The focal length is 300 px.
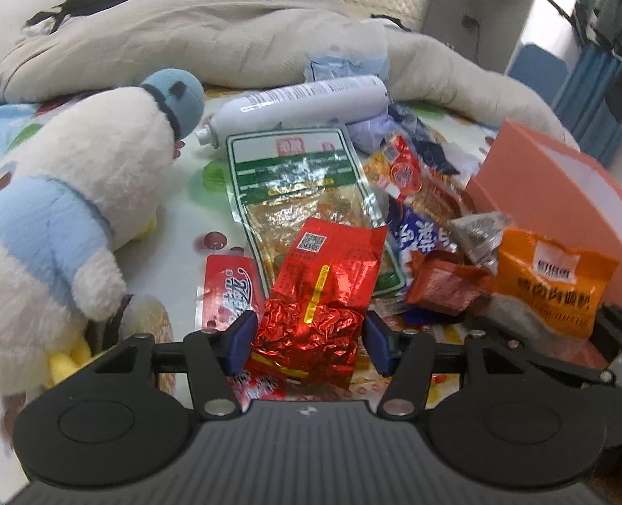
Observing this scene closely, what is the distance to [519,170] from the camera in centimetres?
25.4

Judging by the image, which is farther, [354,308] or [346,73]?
[346,73]

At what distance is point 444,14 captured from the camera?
1.33 meters

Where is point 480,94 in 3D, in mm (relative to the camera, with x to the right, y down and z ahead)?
(372, -344, 520)

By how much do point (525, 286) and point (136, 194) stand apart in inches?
9.58

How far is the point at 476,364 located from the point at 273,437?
0.201 ft

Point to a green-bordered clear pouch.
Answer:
(295,175)

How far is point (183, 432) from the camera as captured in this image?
0.05 m

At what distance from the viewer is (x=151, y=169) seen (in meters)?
0.16

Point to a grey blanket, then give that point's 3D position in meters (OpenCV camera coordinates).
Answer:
[189,41], at (-0.176, -0.304, 0.333)

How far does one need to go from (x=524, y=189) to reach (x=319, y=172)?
216mm

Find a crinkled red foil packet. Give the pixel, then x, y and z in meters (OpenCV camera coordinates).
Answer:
(322, 276), at (0.006, 0.012, 0.156)

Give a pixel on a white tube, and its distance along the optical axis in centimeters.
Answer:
(302, 101), 28.3 centimeters

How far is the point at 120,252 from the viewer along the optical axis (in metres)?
0.19

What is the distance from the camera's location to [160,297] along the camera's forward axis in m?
0.18

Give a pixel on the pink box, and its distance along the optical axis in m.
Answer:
(554,182), 0.212 m

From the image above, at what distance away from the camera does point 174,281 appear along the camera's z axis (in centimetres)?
19.1

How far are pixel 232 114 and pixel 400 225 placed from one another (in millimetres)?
185

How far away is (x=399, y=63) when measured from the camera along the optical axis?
0.46m

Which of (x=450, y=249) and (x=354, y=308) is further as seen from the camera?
(x=450, y=249)

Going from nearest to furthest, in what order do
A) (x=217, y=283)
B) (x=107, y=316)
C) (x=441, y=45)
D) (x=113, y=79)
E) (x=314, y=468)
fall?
(x=314, y=468) < (x=107, y=316) < (x=217, y=283) < (x=113, y=79) < (x=441, y=45)

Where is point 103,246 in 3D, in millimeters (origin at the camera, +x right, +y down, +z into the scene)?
(-100, -3, 121)
